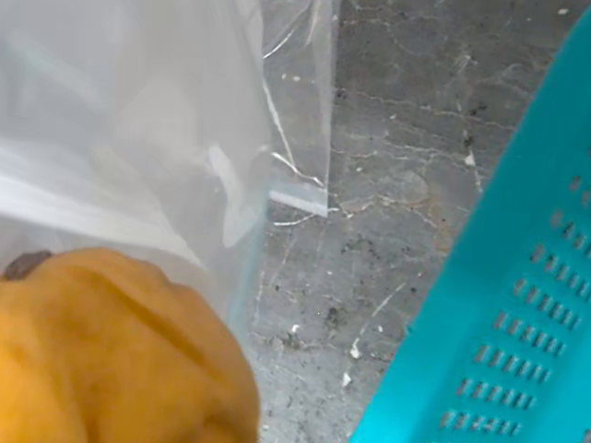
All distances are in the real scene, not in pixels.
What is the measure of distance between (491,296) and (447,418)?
0.132ft

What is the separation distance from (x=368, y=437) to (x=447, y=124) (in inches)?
6.01

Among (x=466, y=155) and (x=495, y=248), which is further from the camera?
(x=466, y=155)

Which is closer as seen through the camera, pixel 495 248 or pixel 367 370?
pixel 495 248

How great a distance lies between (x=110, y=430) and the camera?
7.9cm

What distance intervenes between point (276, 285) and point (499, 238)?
14.7cm

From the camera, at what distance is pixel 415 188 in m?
0.307

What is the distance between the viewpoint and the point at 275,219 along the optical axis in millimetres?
326

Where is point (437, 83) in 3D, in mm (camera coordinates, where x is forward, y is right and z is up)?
(308, 60, 60)

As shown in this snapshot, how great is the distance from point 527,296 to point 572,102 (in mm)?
60

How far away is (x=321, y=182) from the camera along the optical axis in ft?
1.037

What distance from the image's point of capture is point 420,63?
1.023ft

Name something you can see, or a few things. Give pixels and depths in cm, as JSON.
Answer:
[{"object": "orange-tan potato", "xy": [93, 399], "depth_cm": 7.9}]

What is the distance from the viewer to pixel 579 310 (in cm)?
26.2

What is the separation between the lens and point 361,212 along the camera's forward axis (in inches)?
12.32

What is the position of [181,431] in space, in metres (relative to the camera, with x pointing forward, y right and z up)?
(0.083, -0.015, -0.025)

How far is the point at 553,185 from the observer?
195 mm
